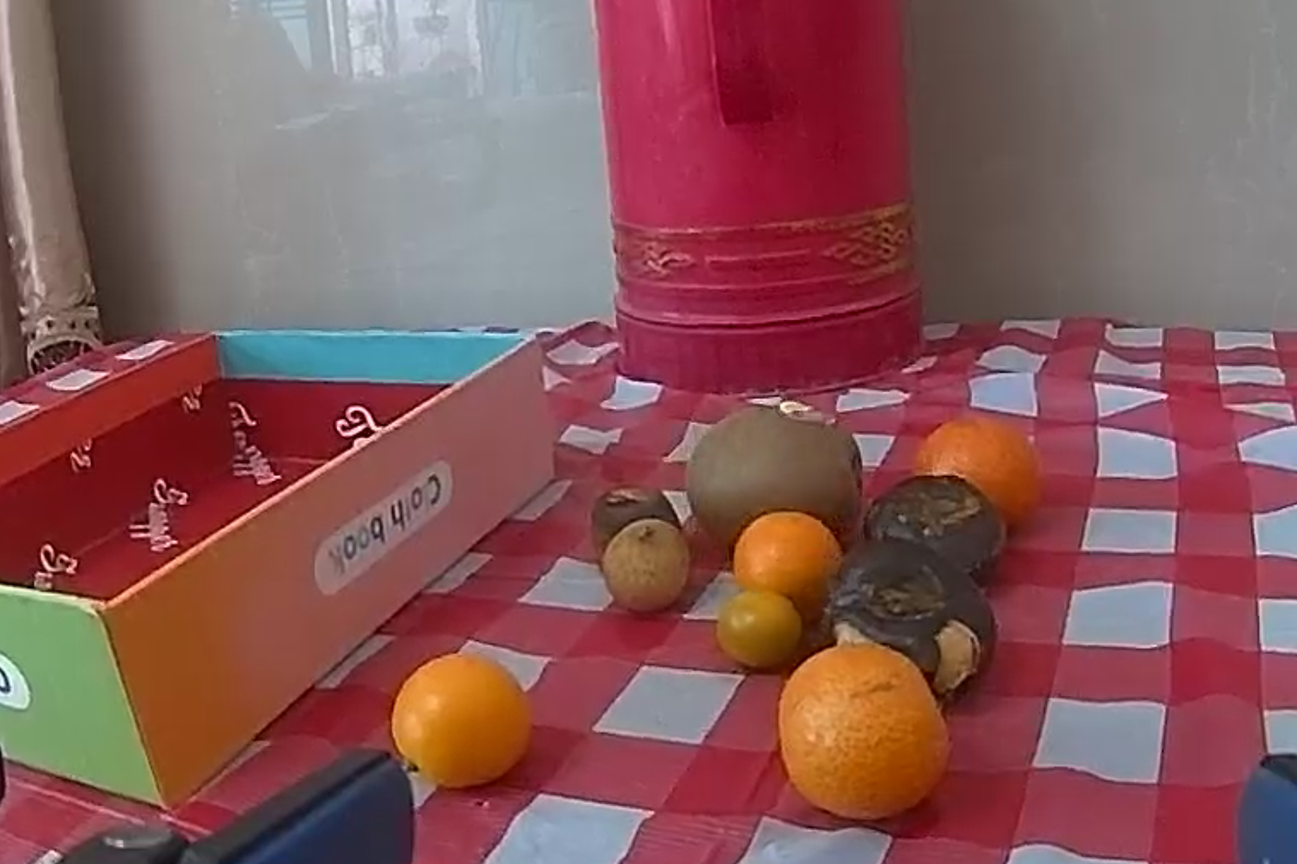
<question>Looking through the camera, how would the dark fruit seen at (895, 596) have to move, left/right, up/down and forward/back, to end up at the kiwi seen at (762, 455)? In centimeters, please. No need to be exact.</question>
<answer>left by 4 centimetres; up by 4 centimetres; forward by 8 centimetres</answer>
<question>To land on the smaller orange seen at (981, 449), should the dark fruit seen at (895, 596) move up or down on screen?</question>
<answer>up</answer>
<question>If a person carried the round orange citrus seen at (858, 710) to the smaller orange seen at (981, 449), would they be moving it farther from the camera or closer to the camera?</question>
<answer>farther</answer>
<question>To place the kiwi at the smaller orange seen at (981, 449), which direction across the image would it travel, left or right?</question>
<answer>right</answer>
